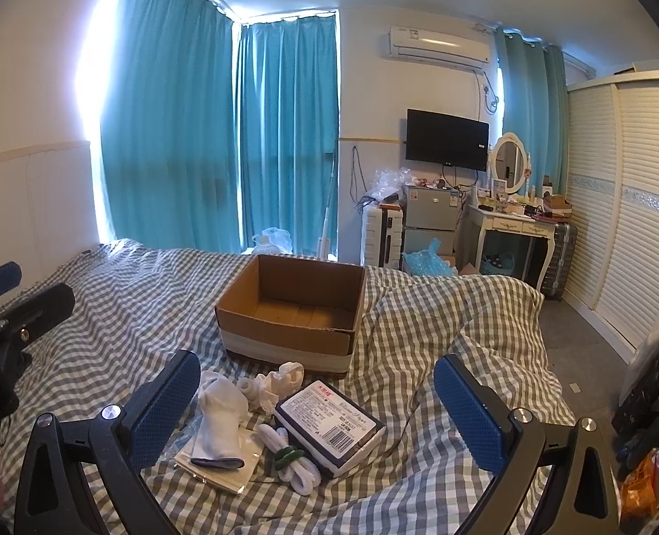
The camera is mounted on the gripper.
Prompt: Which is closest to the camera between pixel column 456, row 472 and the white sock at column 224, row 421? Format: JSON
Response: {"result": "pixel column 456, row 472"}

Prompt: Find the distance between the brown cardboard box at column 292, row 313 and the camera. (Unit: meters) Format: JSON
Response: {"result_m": 0.563}

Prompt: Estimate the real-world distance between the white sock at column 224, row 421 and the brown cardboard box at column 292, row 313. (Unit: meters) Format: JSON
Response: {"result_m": 0.313}

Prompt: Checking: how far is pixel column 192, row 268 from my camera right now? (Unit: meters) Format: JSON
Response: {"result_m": 0.736}

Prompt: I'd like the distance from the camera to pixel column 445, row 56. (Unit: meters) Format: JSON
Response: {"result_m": 1.666}

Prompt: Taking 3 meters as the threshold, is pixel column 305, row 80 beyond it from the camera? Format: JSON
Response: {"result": false}

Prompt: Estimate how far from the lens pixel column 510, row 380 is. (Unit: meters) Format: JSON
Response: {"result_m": 0.318}

